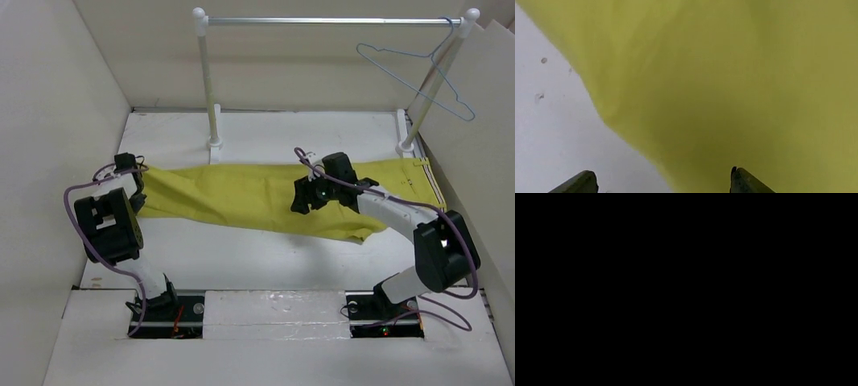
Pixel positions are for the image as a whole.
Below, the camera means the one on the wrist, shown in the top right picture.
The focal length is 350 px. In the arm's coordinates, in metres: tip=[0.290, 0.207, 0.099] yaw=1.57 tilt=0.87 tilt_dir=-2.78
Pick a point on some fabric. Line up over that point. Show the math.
Fabric: pixel (788, 34)
Where the gripper would land: (708, 156)
Error right in the image ≈ 0.046 m
Error up in the image ≈ 0.066 m
Image right, in the arm's axes = (cos(yaw), sin(yaw)) = (cos(1.57), sin(1.57)) = (0.001, 1.000)
Image up, in the arm's axes = (-sin(yaw), cos(yaw)) = (-1.000, 0.001)
Move = error right · image right + error up · image up = 0.046 · (0.001, 1.000) + 0.066 · (-1.000, 0.001) = (-0.066, 0.046) m
Goal = tip + move = (0.290, 0.207) + (-0.066, 0.046) = (0.224, 0.253) m
Length of the move = √((-0.066)² + 0.046²) = 0.080 m
Lined up to begin with (within 0.02 m)? 0.080 ≥ 0.02, so no
